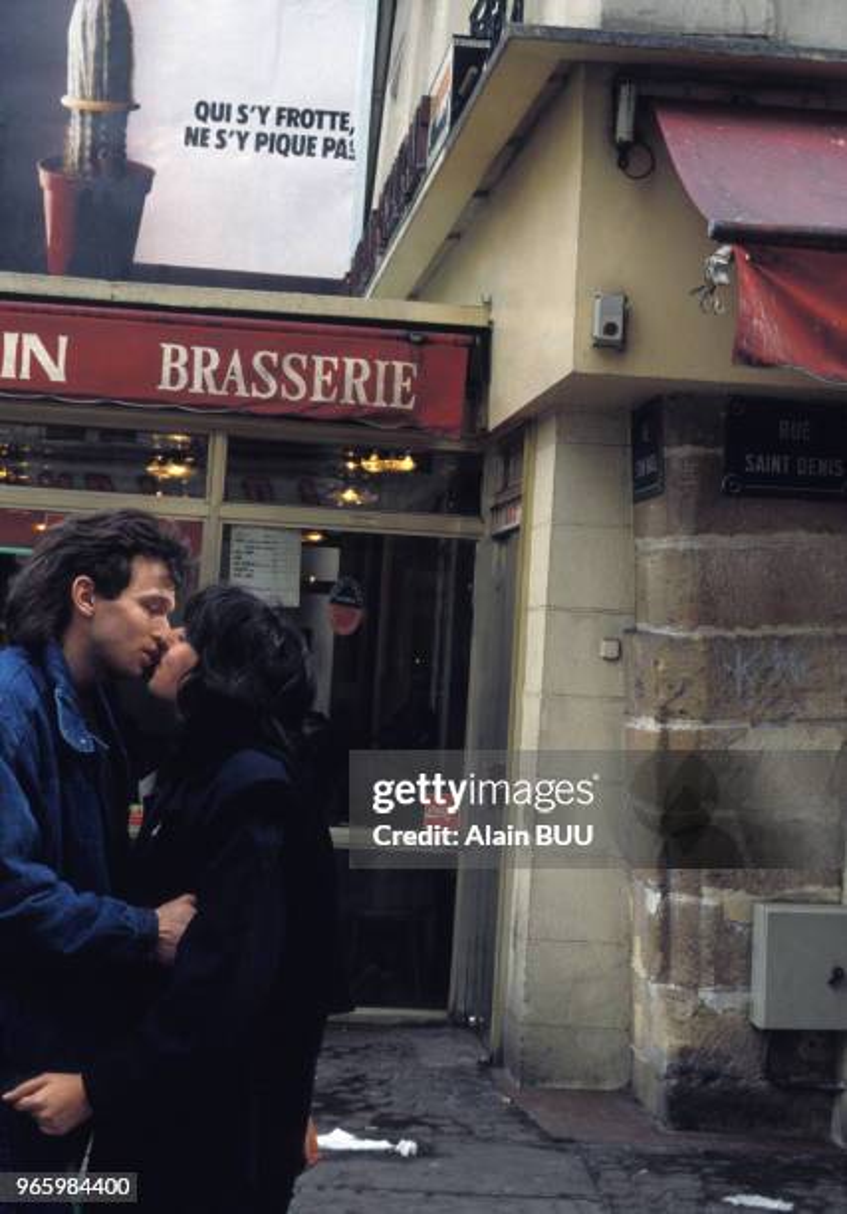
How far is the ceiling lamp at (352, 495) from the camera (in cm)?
779.3
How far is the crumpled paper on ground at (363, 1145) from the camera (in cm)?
588.3
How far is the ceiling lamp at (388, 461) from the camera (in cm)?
782.8
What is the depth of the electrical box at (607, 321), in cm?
604.7
